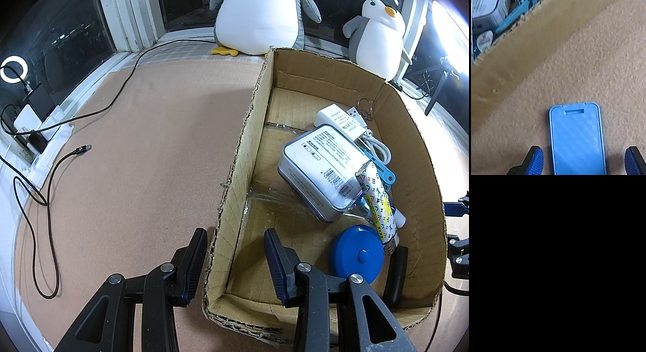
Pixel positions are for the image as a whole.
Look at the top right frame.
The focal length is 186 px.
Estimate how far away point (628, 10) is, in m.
0.155
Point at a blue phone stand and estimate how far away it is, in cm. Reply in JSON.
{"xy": [577, 157], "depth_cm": 12.4}
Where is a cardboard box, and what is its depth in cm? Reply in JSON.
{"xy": [534, 34], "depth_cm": 9.6}
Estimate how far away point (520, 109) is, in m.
0.136
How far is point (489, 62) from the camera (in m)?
0.081
